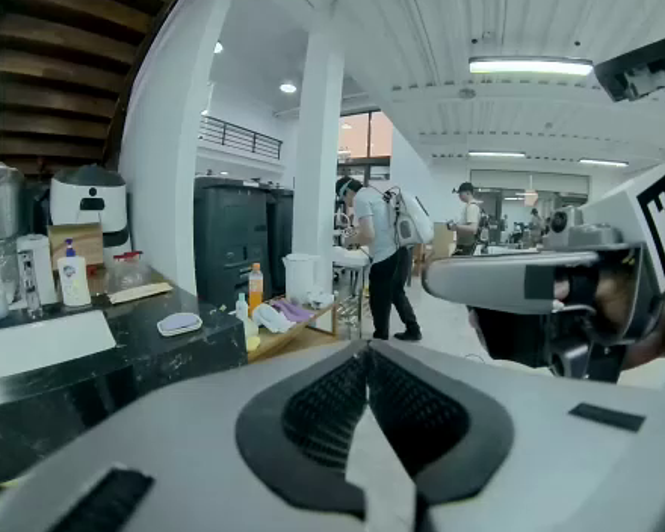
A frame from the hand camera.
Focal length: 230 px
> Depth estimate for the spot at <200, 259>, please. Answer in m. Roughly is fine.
It's about 1.36 meters away.
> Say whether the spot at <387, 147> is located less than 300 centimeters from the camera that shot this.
No.
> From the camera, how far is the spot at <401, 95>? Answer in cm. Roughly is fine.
It's 253 centimeters away.
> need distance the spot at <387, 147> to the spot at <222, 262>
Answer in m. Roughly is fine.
My estimate is 5.06 meters.
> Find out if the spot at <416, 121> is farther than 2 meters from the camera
Yes.
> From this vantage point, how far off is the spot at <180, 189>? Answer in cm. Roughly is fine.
The spot at <180, 189> sits about 98 centimeters away.
